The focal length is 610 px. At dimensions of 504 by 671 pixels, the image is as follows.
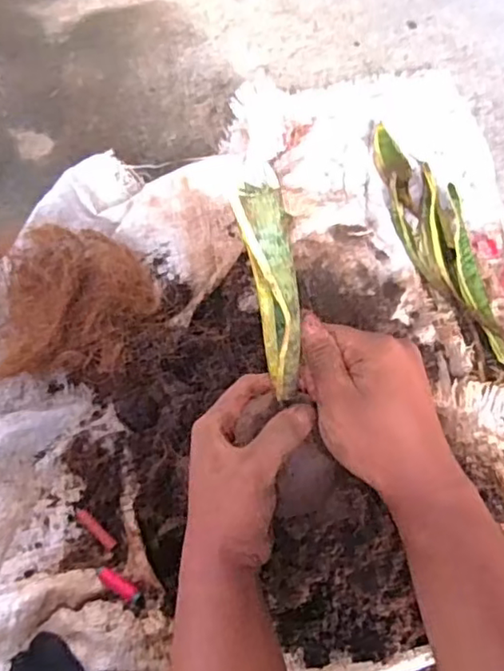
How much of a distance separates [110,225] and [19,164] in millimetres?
217

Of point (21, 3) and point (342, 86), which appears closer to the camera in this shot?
point (342, 86)

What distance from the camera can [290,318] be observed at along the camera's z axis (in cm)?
34.4

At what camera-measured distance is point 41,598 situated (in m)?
0.671

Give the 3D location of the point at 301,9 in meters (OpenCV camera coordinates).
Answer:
(0.092, -0.598, 1.111)

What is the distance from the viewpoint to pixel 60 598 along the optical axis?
2.209 ft

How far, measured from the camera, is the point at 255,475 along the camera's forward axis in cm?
36.5

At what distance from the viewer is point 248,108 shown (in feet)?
2.975

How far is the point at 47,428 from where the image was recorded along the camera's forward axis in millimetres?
754

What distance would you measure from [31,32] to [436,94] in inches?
27.82

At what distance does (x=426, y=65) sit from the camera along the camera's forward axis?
3.402ft

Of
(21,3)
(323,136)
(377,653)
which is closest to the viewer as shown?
(377,653)

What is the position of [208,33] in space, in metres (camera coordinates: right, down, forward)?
(-0.076, -0.538, 1.085)

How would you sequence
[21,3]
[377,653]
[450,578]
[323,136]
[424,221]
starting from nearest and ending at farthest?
[450,578], [377,653], [424,221], [323,136], [21,3]

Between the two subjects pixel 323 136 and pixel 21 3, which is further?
pixel 21 3

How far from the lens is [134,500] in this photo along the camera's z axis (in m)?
0.713

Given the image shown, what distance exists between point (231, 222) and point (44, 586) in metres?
0.517

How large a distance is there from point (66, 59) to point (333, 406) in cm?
93.4

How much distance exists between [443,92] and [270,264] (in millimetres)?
826

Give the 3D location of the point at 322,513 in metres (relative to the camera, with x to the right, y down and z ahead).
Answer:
(0.079, 0.198, 0.678)

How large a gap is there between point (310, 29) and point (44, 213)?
1.932ft

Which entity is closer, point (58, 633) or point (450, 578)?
point (450, 578)

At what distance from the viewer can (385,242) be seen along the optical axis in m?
0.861
